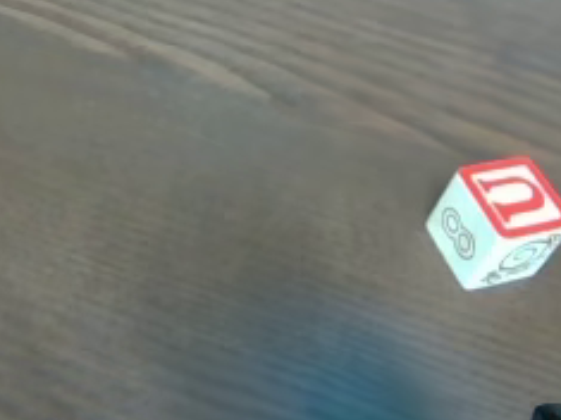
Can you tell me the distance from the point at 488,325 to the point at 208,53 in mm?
153

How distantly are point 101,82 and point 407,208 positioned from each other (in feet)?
0.417

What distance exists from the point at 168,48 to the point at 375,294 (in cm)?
13.6

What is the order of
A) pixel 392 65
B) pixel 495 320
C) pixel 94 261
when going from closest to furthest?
pixel 94 261 < pixel 495 320 < pixel 392 65

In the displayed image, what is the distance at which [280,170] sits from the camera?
0.966 ft

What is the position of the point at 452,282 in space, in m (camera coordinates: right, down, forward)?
(0.057, 0.024, 0.279)

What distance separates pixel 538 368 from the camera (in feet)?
0.872

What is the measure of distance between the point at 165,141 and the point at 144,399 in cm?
10.3

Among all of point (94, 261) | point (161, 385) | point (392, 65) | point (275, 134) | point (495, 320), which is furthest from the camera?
point (392, 65)

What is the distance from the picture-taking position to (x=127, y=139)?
0.287 metres

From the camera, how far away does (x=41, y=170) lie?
10.59 inches

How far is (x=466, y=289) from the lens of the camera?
279mm

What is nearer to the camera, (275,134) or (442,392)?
(442,392)

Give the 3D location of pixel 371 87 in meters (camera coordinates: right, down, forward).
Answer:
(0.037, -0.052, 0.335)

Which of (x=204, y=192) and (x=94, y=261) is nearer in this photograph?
(x=94, y=261)

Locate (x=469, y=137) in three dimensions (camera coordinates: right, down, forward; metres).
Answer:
(0.074, -0.030, 0.328)

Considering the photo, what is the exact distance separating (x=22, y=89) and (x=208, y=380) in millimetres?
138

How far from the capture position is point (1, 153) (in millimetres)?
269

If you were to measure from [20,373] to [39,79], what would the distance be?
0.126m

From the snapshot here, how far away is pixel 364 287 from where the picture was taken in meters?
0.269

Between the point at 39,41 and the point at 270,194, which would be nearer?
the point at 270,194

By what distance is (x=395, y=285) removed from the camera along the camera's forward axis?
273 mm

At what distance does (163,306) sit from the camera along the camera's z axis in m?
0.247
